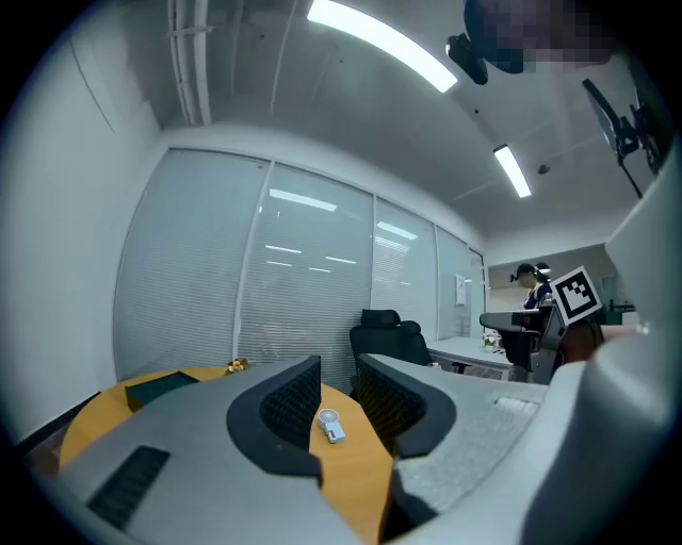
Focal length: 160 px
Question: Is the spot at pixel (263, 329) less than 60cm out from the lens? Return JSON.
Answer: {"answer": false}

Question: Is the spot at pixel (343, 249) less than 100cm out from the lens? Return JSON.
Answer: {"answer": false}

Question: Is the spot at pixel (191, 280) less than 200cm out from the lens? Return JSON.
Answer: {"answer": true}

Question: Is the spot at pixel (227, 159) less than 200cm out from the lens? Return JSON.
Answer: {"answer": true}

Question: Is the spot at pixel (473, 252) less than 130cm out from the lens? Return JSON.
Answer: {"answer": false}

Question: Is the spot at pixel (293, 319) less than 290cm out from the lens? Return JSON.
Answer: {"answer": true}

